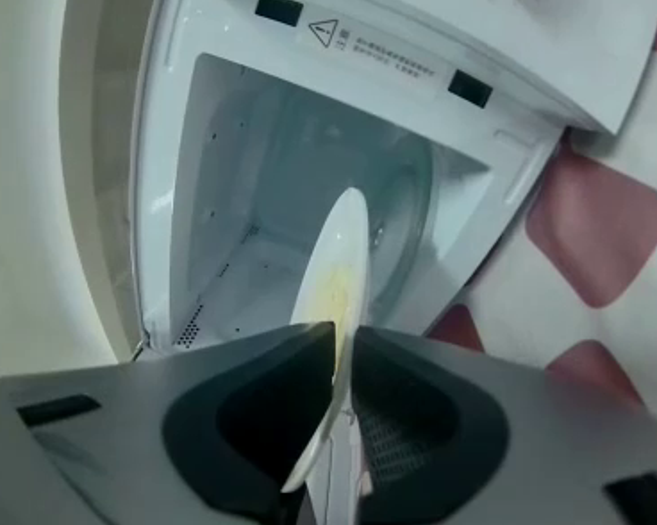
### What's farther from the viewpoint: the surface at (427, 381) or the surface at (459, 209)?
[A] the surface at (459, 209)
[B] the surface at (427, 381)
A

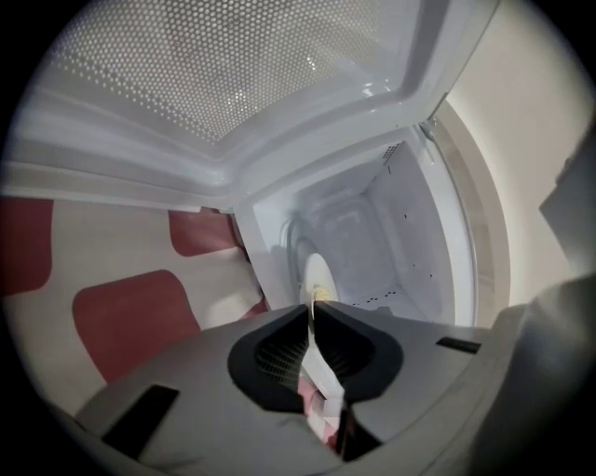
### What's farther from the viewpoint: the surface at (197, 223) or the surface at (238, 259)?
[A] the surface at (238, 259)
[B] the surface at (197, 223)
A

